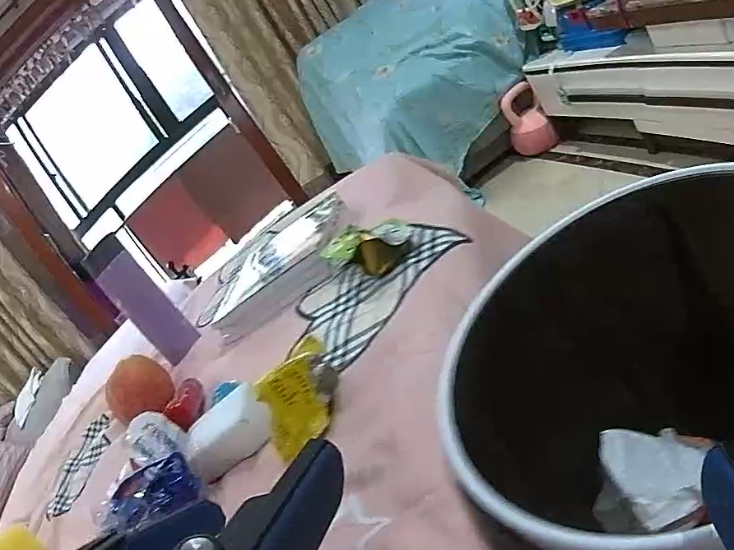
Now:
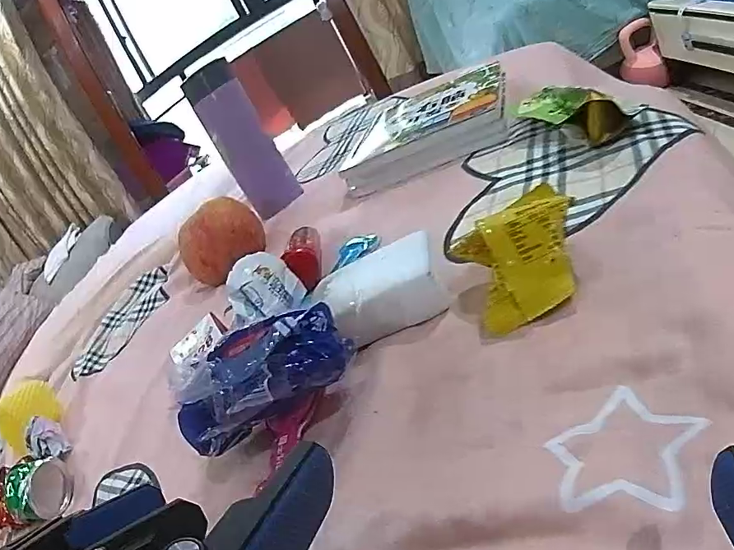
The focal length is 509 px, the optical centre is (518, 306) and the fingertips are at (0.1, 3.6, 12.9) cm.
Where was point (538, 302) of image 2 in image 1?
[304, 436]
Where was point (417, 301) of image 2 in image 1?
[241, 440]
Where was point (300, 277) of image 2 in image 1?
[180, 426]
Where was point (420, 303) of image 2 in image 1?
[244, 442]
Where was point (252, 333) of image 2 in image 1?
[135, 479]
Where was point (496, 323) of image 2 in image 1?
[284, 453]
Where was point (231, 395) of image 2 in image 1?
[129, 526]
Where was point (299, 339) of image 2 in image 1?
[163, 480]
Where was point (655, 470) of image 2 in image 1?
out of view
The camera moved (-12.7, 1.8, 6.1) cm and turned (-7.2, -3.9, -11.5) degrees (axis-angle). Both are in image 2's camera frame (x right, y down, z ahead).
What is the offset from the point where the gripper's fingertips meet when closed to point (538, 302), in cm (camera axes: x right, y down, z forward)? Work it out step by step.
In image 1: (304, 436)
Lens distortion: too large to triangulate
Estimated depth: about 23.5 cm
Right of the camera = (x - centre x) * depth / focal length = (538 - 518) * 23.5 / 509 = 0.9 cm
Down from the camera = (y - centre y) * depth / focal length = (302 - 306) * 23.5 / 509 = -0.2 cm
From the fingertips = (right, down, depth) - fingertips = (0.9, -0.2, 23.5) - (0.1, 3.6, 12.9) = (0.8, -3.8, 10.6) cm
Between the fingers? no
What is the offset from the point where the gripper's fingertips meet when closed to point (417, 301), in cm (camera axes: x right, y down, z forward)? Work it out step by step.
In image 1: (241, 440)
Lens distortion: too large to triangulate
Estimated depth: about 26.4 cm
Right of the camera = (x - centre x) * depth / focal length = (417 - 518) * 26.4 / 509 = -5.2 cm
Down from the camera = (y - centre y) * depth / focal length = (301 - 306) * 26.4 / 509 = -0.3 cm
From the fingertips = (right, down, depth) - fingertips = (-5.2, -0.3, 26.4) - (0.1, 3.6, 12.9) = (-5.3, -3.9, 13.5) cm
Between the fingers? no
